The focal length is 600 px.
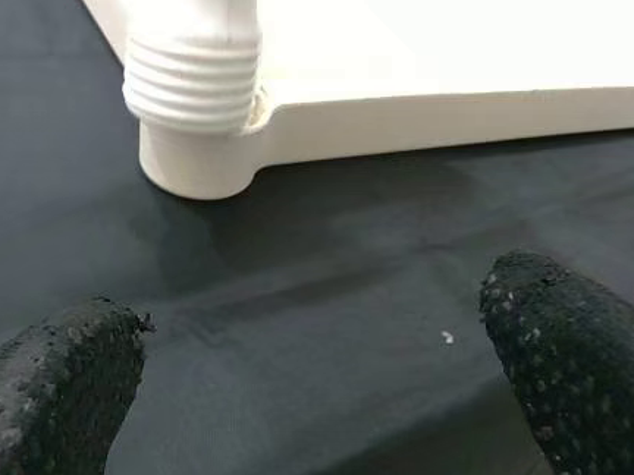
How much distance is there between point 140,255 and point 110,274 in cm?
1.5

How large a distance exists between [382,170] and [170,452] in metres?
0.190

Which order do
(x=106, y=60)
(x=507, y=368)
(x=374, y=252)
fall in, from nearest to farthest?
(x=507, y=368) → (x=374, y=252) → (x=106, y=60)

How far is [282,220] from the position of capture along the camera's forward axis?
0.843 feet

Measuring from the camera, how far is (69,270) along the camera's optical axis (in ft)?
0.671

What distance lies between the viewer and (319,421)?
0.187 meters

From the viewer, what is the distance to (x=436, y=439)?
0.666ft

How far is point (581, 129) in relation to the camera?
40.7 cm

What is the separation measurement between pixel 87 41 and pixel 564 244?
277mm

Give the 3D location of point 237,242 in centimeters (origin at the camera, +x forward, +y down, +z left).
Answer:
(23.9, 0.2, 3.2)

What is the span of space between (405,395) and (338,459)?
0.037 metres

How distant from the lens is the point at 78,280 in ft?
0.663

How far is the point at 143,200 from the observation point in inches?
9.53

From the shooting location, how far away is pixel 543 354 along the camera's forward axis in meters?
0.086

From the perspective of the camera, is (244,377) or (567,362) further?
(244,377)

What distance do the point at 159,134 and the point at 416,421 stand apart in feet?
0.483

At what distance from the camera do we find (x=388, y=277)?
248 millimetres

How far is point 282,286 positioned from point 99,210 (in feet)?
0.257

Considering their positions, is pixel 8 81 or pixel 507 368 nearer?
pixel 507 368

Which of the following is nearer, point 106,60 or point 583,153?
point 106,60

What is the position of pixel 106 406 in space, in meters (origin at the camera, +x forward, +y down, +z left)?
(0.082, 0.024, 0.030)

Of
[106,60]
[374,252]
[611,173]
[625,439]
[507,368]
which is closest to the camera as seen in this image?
[625,439]

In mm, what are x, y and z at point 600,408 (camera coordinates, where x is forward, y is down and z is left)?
(74, 21, -35)
